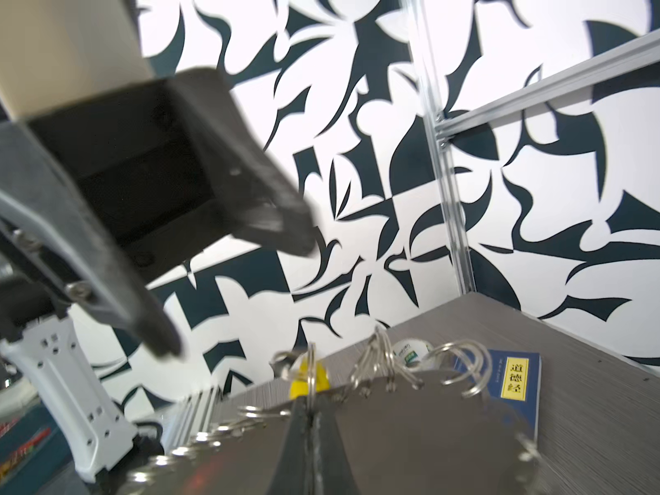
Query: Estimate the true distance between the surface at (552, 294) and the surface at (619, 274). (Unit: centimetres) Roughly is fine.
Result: 13 cm.
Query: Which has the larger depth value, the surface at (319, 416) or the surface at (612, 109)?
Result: The surface at (612, 109).
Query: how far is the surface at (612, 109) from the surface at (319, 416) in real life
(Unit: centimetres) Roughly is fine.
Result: 55 cm.
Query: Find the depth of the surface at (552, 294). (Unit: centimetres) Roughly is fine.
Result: 58 cm.
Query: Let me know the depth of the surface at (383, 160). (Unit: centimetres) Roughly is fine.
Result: 72 cm.
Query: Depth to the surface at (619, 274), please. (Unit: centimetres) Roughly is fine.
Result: 46 cm.
